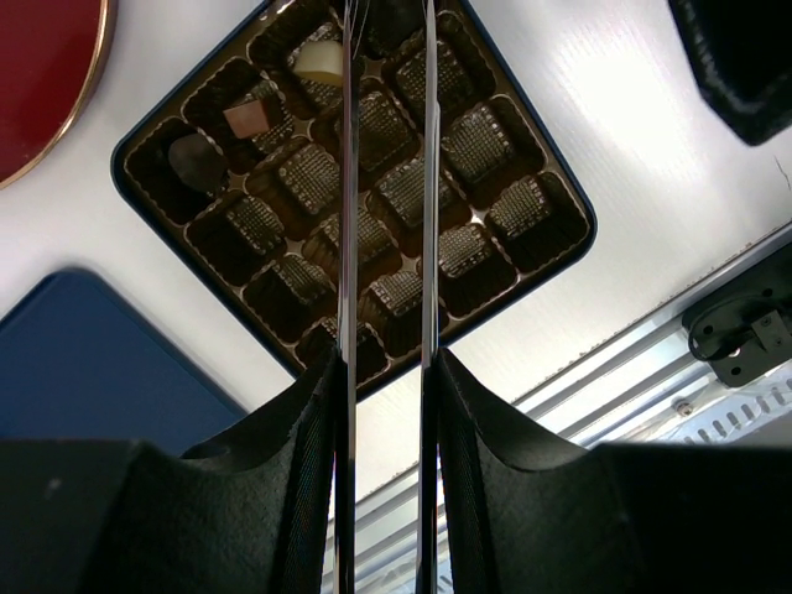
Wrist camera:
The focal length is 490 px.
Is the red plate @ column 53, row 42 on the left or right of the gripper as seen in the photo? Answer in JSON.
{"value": "left"}

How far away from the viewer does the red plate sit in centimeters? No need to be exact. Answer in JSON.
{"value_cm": 26}

